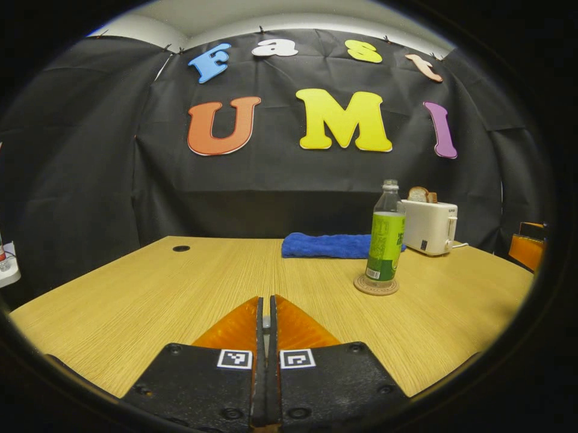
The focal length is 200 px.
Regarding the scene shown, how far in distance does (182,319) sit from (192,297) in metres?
0.064

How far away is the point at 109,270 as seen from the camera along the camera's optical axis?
27.4cm

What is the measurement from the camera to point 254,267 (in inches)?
15.77

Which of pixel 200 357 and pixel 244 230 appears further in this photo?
pixel 244 230

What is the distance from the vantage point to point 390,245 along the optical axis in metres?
0.274

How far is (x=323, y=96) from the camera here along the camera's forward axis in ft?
1.969

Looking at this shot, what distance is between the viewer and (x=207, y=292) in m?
0.276

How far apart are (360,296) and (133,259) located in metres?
0.531

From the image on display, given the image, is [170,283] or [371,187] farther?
[371,187]

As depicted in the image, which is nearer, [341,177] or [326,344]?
[326,344]

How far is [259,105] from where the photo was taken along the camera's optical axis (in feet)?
2.096

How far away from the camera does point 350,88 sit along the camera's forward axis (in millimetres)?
584

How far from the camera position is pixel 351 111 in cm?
59.3

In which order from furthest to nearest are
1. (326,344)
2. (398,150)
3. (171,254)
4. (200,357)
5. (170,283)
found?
(398,150), (171,254), (170,283), (326,344), (200,357)

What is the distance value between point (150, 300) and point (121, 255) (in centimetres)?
60.5

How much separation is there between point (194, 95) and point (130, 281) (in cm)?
90.6

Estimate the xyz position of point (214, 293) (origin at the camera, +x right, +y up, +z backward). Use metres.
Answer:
(-0.120, -0.144, -0.275)

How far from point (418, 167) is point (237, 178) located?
0.672 m

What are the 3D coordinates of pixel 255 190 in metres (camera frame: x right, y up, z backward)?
(-0.112, 0.101, -0.637)

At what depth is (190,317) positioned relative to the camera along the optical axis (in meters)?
0.199

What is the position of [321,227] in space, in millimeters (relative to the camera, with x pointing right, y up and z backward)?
(110, -42, -647)

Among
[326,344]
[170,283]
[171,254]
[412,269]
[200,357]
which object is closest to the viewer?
[200,357]

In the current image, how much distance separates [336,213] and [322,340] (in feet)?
1.888
